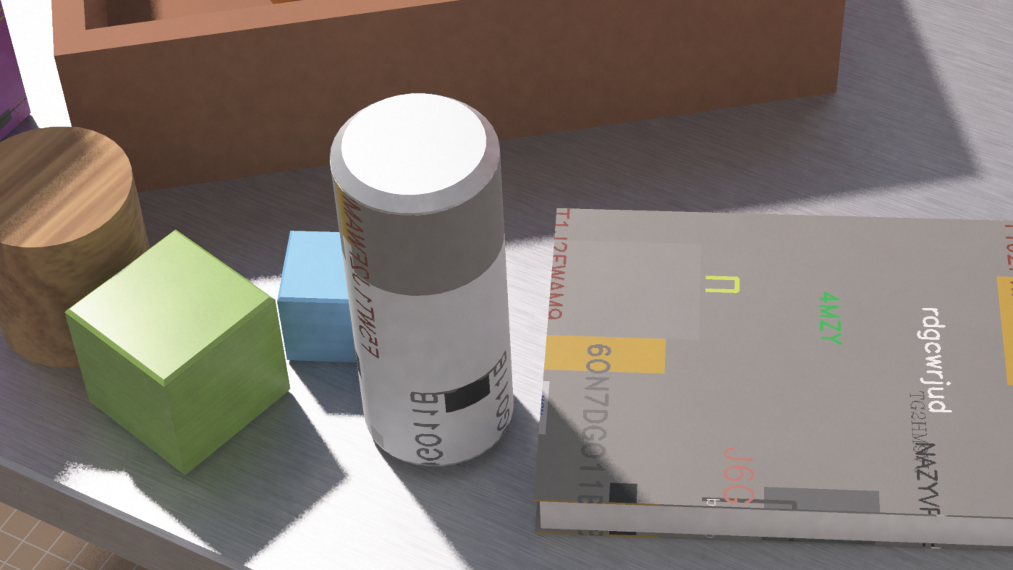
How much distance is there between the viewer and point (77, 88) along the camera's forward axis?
82.2cm

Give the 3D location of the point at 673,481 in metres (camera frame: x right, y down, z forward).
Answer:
(0.056, 0.066, 0.738)

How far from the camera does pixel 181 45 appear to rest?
81.6 centimetres

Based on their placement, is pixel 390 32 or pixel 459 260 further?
pixel 390 32

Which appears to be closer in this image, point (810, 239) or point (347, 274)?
point (347, 274)

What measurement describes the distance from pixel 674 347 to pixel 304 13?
0.187 meters

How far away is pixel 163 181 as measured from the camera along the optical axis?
86.4cm

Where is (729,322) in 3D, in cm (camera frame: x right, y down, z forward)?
(7.9, 1.3, 78.4)

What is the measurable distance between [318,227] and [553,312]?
0.112m

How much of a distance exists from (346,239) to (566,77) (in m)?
0.188

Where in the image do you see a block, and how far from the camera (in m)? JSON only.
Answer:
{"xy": [179, 350], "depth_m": 0.742}

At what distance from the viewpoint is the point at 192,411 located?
75.4 cm

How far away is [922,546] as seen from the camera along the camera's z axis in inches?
29.08

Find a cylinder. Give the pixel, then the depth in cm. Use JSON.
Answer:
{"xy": [61, 233], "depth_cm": 76.3}

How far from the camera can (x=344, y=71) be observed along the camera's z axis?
2.749 feet

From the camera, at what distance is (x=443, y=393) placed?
73.6 centimetres

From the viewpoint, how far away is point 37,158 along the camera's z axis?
78.9 cm

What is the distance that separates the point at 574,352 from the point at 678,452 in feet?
0.186
